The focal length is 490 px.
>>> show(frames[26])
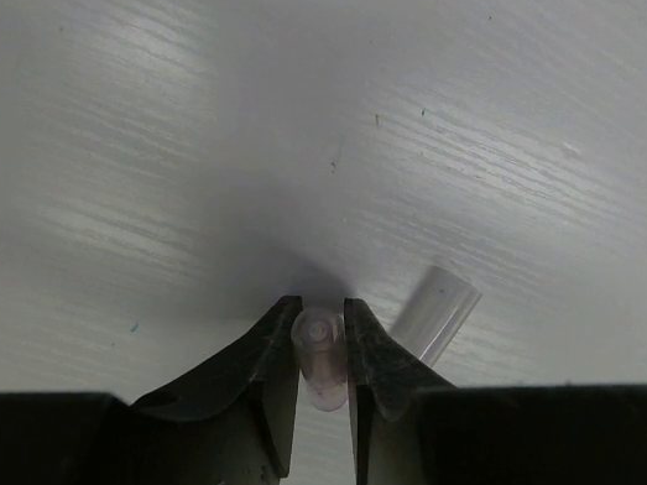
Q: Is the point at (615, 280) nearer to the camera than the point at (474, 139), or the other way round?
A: The point at (474, 139)
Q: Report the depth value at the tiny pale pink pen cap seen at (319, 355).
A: 13.0 cm
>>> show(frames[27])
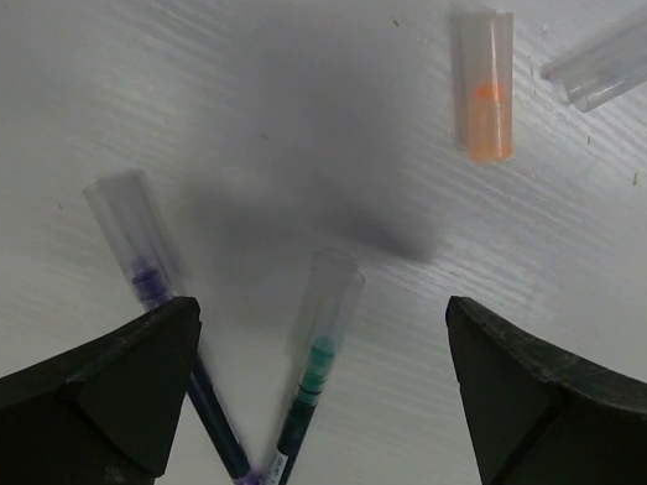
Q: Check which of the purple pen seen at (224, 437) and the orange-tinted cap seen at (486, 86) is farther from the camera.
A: The purple pen
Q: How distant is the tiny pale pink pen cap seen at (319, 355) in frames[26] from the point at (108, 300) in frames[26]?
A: 6.4 cm
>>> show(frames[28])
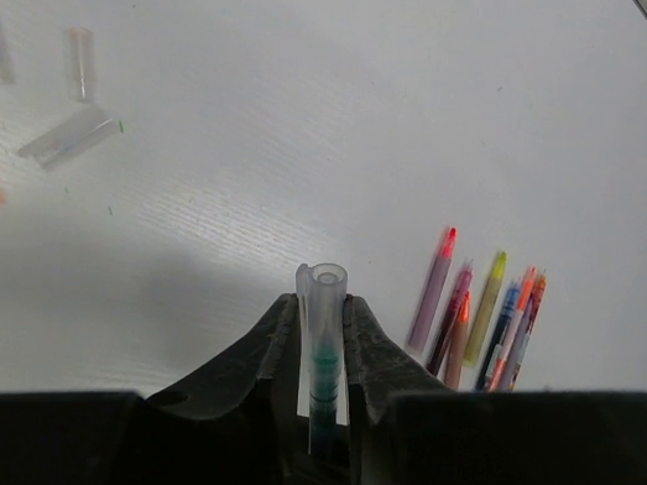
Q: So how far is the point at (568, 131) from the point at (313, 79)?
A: 28.9 cm
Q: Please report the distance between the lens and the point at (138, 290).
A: 26.4 cm
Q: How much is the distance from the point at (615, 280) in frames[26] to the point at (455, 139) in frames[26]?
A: 7.8 cm
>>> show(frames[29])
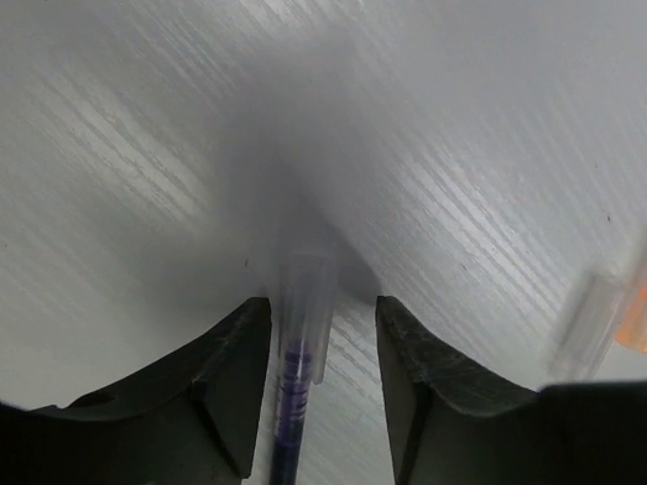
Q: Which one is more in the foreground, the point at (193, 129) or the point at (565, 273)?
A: The point at (193, 129)
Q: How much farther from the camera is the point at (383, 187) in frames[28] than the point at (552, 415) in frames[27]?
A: 27.1 cm
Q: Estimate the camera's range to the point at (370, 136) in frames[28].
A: 33.8 cm
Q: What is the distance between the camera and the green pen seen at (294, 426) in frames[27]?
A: 18.5 cm
